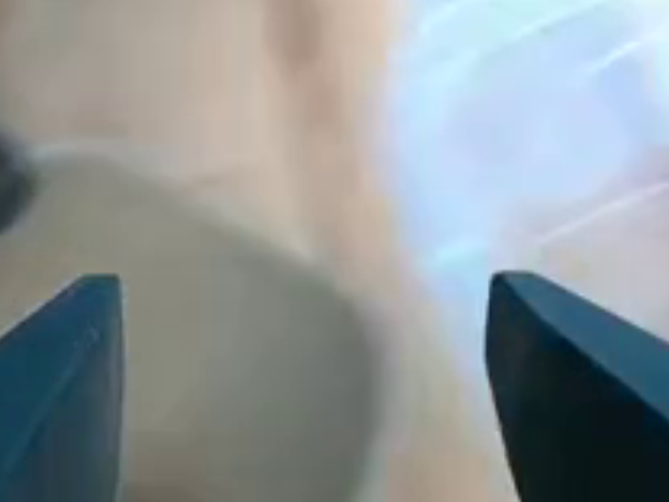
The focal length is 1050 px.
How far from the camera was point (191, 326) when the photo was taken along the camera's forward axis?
1.201 feet

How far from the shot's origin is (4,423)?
0.072 m

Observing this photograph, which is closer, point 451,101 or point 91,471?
point 91,471

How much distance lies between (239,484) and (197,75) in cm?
14.8

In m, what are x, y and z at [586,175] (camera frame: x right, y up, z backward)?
(0.089, 0.028, -0.384)

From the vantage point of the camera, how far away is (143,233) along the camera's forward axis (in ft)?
1.222

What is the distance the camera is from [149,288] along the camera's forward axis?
0.369 m

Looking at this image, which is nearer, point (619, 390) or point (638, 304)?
point (619, 390)

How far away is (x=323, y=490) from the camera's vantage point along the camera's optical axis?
14.01 inches

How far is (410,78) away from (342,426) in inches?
5.06

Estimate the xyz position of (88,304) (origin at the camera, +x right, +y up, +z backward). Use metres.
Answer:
(-0.023, -0.005, -0.096)

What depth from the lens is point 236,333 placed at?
0.367 meters

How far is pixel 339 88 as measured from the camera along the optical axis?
38.8cm

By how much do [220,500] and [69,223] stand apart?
11.0 centimetres

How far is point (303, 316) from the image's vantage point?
0.369 metres

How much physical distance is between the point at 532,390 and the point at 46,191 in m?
0.305

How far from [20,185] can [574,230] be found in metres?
0.192

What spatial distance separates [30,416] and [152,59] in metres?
0.329

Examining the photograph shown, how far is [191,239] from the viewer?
37.3cm

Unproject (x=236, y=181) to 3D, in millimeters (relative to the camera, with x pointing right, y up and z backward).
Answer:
(-36, 25, -378)

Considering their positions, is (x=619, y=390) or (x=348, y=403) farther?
(x=348, y=403)
